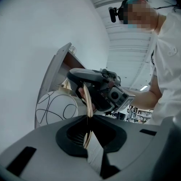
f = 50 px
Q: If you measured from the camera, would the surface at 99,65 or the surface at 69,42 be closer?
A: The surface at 69,42.
Q: Say which is more distant from the camera: the surface at 133,81 or the surface at 94,48.
A: The surface at 133,81.
Q: What distance is the surface at 123,69 from the camera at?
A: 260 cm.
Q: depth from camera for the surface at 122,79
A: 361 cm.
Q: How far is the surface at 110,68 from me, looking through this camera?
A: 286 cm.
